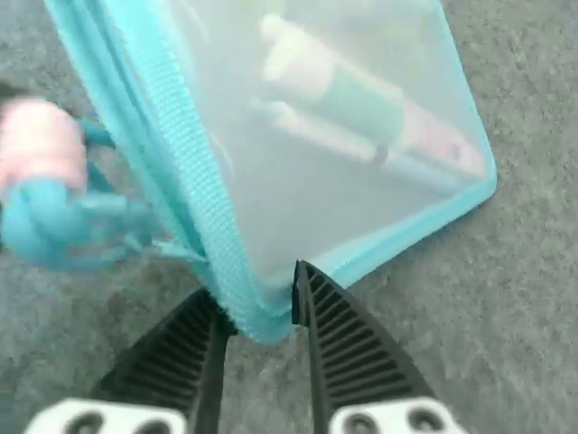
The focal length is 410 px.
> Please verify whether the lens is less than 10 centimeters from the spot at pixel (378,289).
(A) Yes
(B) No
B
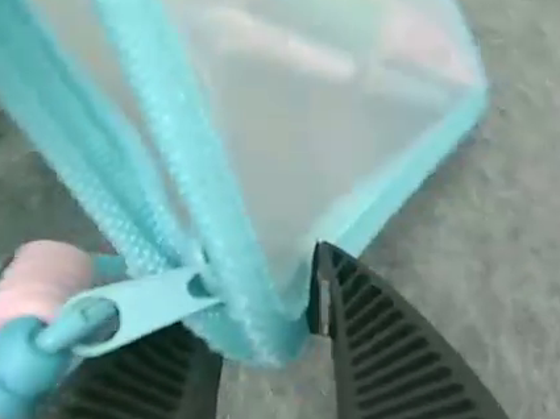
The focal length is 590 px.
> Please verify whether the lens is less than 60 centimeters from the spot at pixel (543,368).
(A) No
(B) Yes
B
